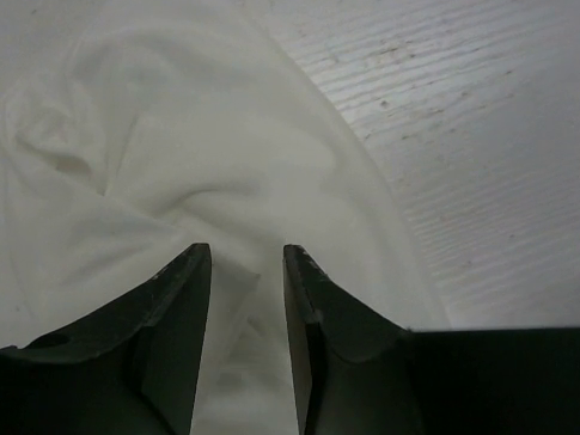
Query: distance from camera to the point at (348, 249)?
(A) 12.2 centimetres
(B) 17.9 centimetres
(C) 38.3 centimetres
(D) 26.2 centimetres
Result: B
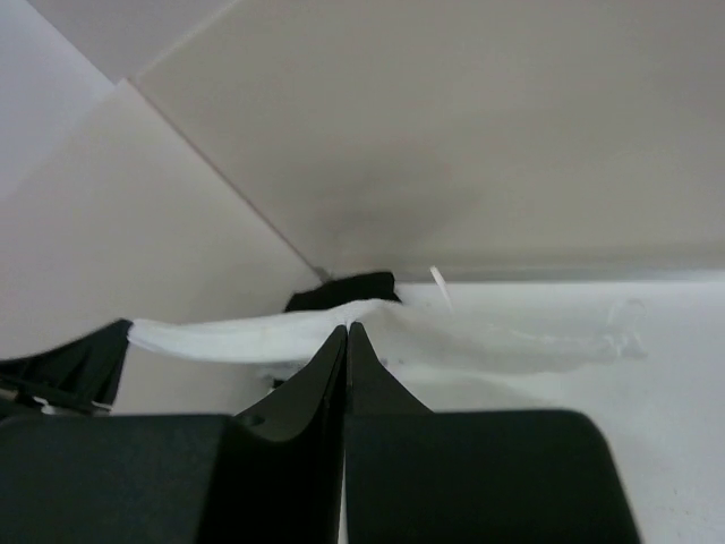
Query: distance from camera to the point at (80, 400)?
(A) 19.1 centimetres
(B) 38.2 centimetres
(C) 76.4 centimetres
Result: B
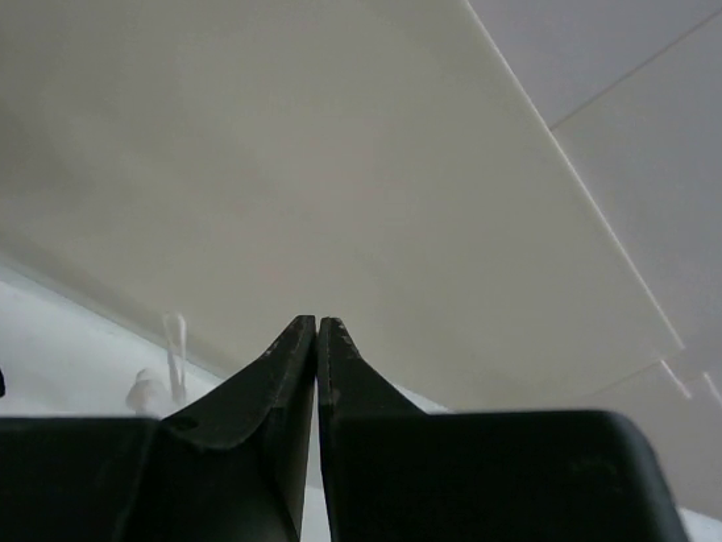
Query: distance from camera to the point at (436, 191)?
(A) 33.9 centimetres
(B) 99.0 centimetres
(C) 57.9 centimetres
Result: C
